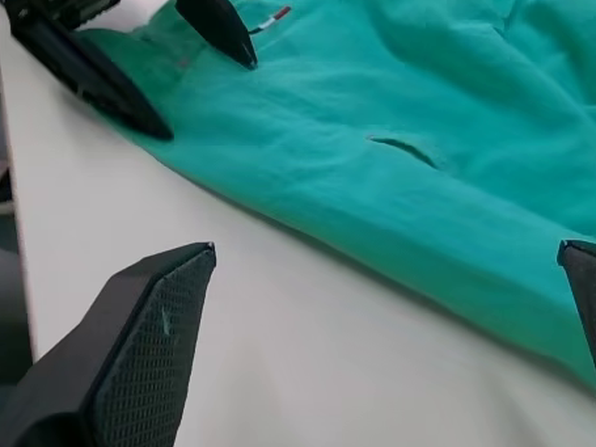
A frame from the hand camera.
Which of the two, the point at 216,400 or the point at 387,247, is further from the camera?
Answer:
the point at 387,247
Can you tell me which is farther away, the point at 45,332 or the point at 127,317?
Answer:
the point at 45,332
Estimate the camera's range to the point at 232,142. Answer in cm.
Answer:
22.2 cm
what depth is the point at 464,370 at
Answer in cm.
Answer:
17.1 cm
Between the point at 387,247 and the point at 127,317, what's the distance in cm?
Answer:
13.2 cm
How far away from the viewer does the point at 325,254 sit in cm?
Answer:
19.3 cm
